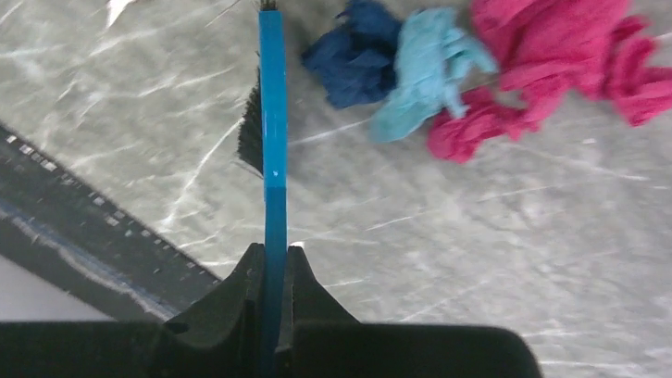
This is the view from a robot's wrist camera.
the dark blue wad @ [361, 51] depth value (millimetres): 178
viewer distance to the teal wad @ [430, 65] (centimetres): 17
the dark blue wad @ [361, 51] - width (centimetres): 5
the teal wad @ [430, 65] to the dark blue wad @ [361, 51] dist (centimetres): 3
